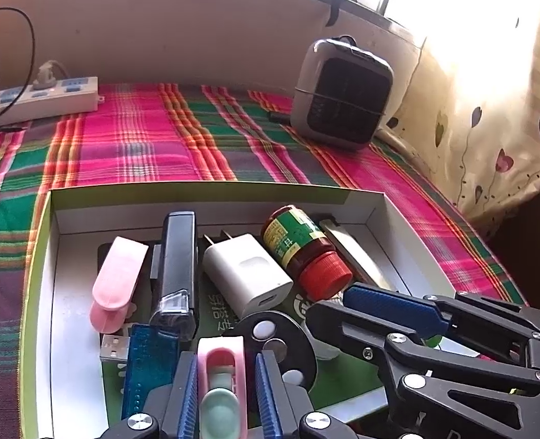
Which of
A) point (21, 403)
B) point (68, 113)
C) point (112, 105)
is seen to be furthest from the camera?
point (112, 105)

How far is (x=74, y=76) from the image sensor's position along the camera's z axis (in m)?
0.40

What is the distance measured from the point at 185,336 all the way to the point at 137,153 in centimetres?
18.6

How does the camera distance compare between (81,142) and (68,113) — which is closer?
(81,142)

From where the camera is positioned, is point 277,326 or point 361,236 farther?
point 361,236

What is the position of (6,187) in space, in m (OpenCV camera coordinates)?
(-0.198, -0.036, 0.181)

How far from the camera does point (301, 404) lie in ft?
0.27

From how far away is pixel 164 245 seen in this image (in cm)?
15.2

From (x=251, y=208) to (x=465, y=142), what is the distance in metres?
0.52

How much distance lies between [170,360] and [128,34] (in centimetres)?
49.0

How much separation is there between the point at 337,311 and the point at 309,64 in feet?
1.01

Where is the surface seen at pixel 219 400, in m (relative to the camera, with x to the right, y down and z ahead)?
(-0.016, 0.061, 0.094)

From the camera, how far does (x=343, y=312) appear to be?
129 millimetres

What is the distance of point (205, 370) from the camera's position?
0.345ft

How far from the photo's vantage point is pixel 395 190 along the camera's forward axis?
0.37 meters

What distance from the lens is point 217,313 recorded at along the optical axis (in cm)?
15.7

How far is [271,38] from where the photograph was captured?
1.572 ft

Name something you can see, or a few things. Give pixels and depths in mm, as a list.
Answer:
- power strip (41, 97): 270 mm
- small heater (343, 90): 354 mm
- shallow box (205, 191): 189 mm
